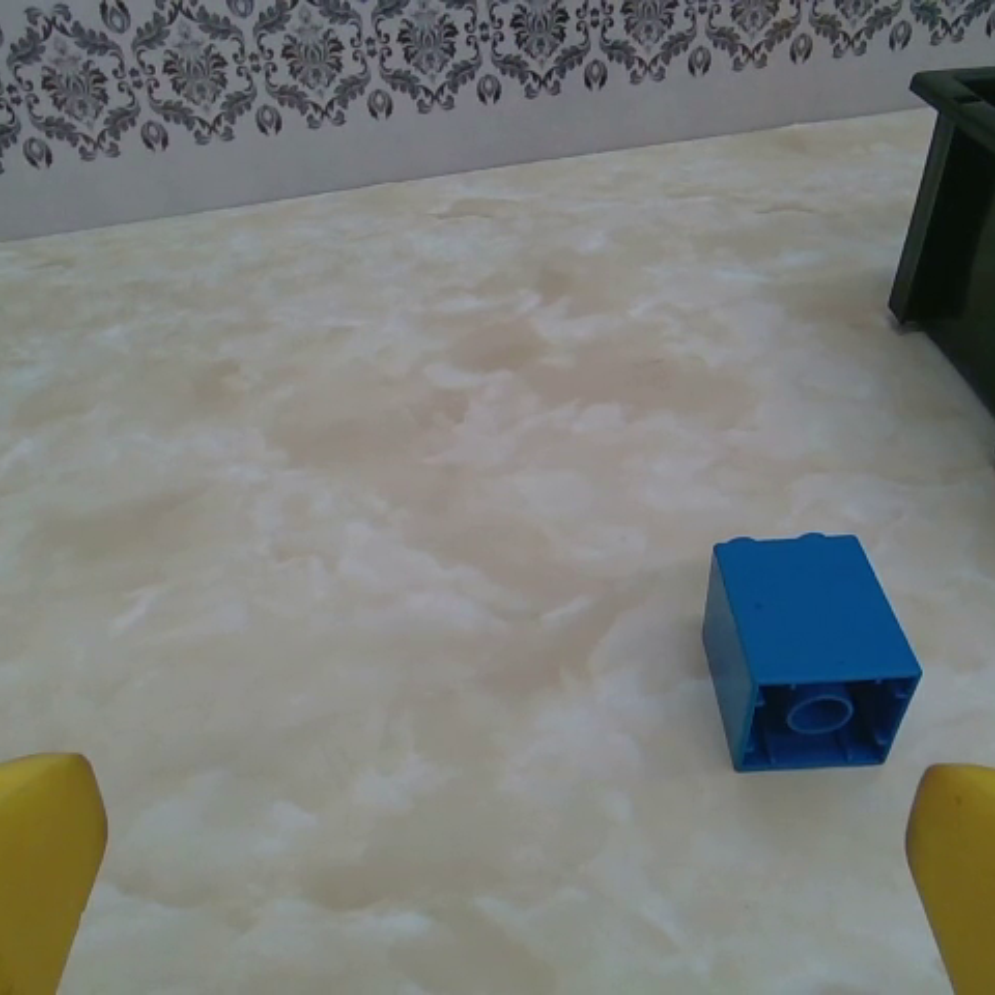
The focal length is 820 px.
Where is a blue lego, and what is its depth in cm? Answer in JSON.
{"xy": [811, 662], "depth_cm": 15.5}
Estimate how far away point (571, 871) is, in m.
0.160
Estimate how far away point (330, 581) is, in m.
0.227
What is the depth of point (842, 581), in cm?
17.0
